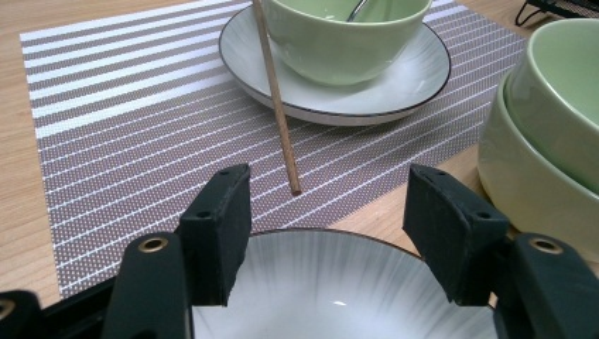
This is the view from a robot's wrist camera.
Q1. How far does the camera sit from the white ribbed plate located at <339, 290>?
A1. approximately 13.6cm

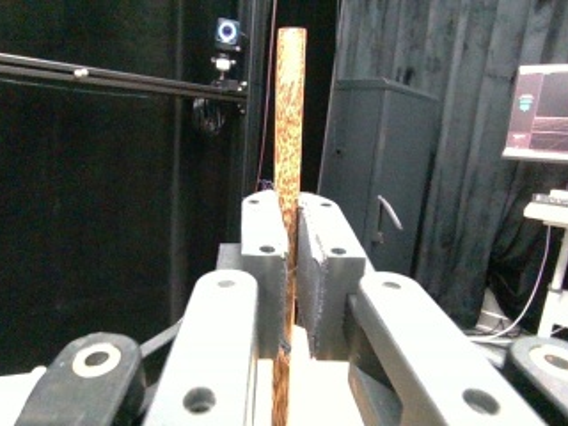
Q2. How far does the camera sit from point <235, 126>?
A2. approximately 146.8cm

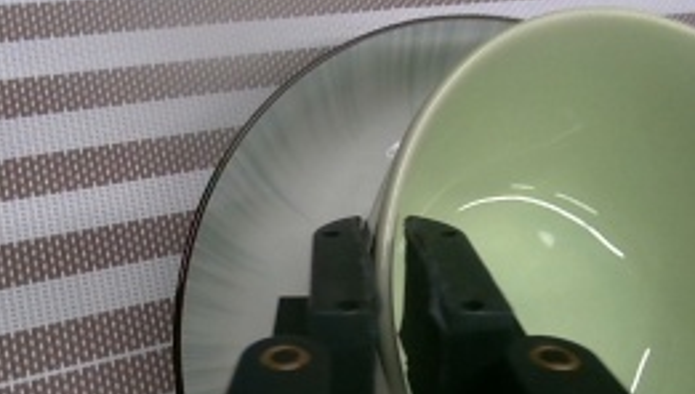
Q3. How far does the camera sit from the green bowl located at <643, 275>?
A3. approximately 17.3cm

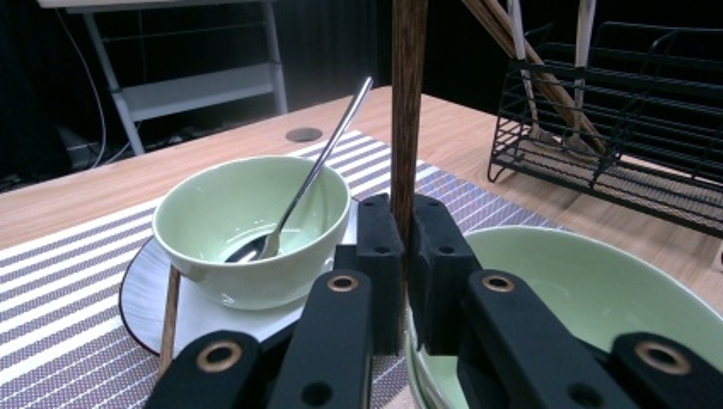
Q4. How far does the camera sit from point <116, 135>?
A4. approximately 176.7cm

